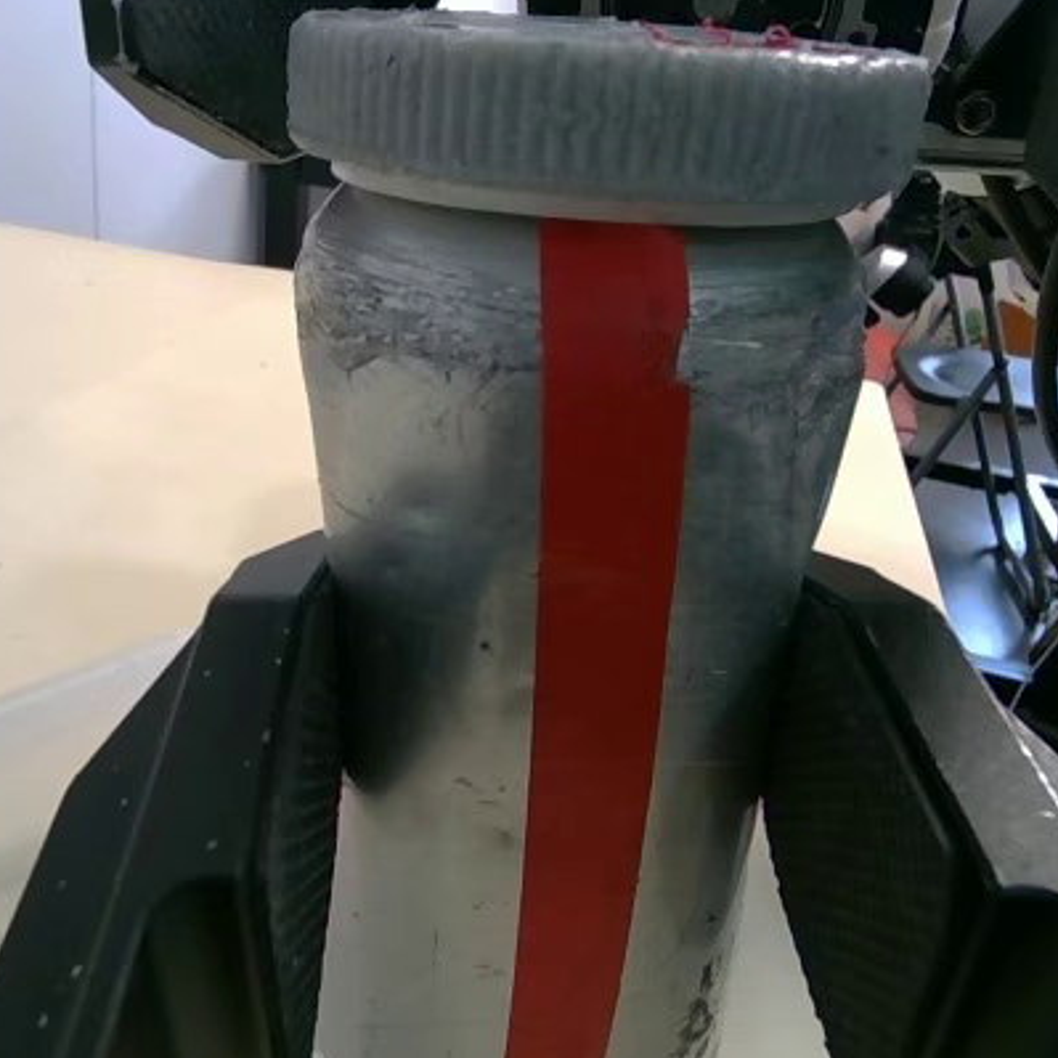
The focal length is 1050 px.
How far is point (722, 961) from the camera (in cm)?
9.5
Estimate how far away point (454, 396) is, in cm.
6.8
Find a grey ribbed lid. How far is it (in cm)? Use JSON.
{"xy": [611, 112], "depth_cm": 6.2}
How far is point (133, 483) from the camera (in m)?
0.409
